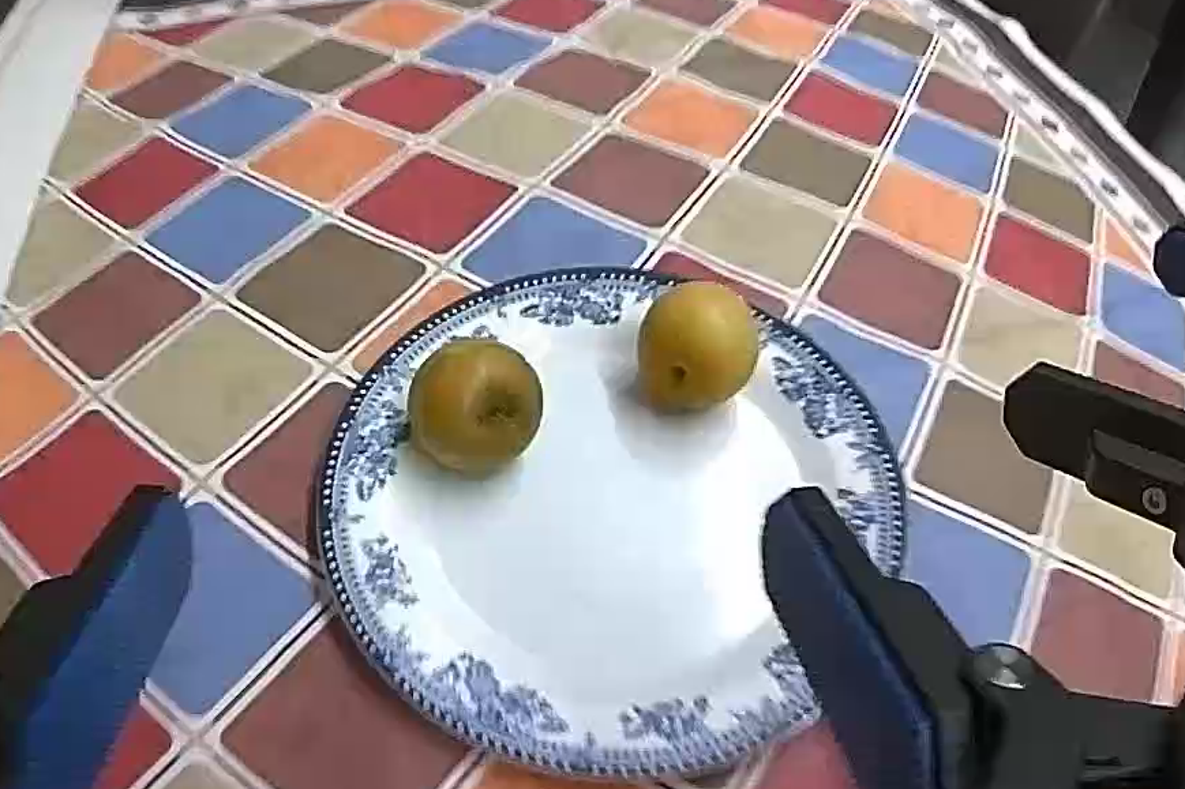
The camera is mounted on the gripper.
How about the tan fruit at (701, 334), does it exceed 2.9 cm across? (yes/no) Yes
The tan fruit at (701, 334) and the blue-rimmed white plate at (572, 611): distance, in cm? roughly 11.3 cm
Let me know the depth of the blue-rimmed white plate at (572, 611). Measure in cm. Maybe 27.0 cm.
